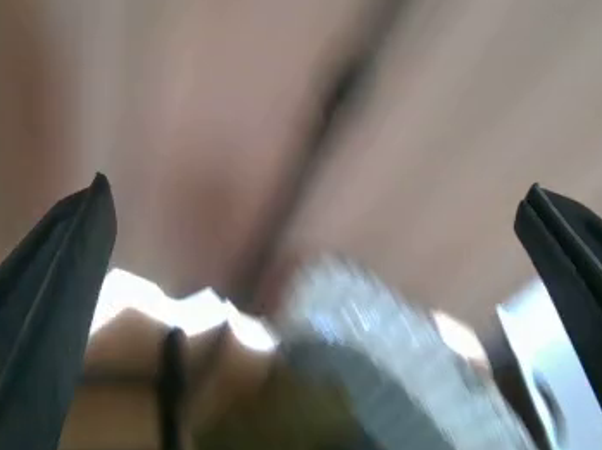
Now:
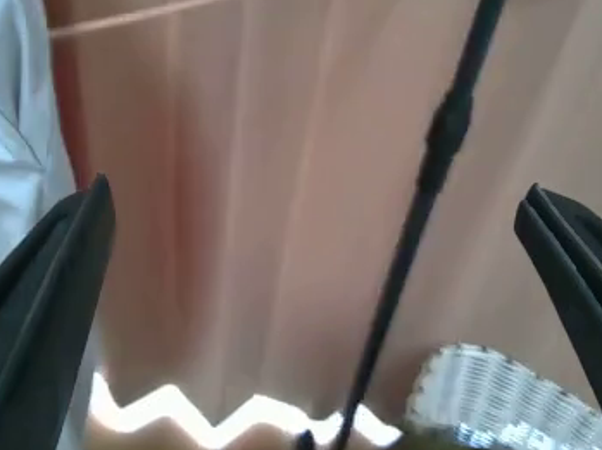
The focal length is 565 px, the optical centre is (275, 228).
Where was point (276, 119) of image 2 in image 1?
[147, 9]
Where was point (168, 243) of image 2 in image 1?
[15, 135]
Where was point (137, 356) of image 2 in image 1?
out of view
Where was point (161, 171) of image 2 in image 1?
[3, 56]
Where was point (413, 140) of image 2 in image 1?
[299, 45]
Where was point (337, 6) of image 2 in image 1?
out of view
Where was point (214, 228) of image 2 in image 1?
[71, 122]
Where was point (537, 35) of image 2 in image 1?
out of view
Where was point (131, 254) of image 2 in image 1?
out of view
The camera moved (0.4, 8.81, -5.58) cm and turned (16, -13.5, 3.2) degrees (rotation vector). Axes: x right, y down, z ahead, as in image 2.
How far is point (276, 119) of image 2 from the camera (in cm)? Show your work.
Match in image 1: (147, 9)
Lens distortion: small
With the camera's turn undone = (147, 9) rotated by (-16, 13.5, -3.2) degrees = (280, 184)
Disparity in y = 184 - 119 = 65 px
Pixels from centre = 184 - 228 = -44 px
Depth = (focal length · move down - pixels from centre · move ahead) / disparity = (565 · 8.81 - (-44) · (-5.58)) / 65 = (4977.65 - 245.52) / 65 = 4732.13 / 65 = 72.8 cm
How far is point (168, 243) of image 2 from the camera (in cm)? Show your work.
Match in image 1: (15, 135)
Lens distortion: small
With the camera's turn undone = (15, 135) rotated by (-16, 13.5, -3.2) degrees = (164, 306)
Disparity in y = 306 - 243 = 63 px
Pixels from centre = 306 - 228 = 78 px
Depth = (focal length · move down - pixels from centre · move ahead) / disparity = (565 · 8.81 - 78 · (-5.58)) / 63 = (4977.65 - (-435.24)) / 63 = 5412.89 / 63 = 85.9 cm
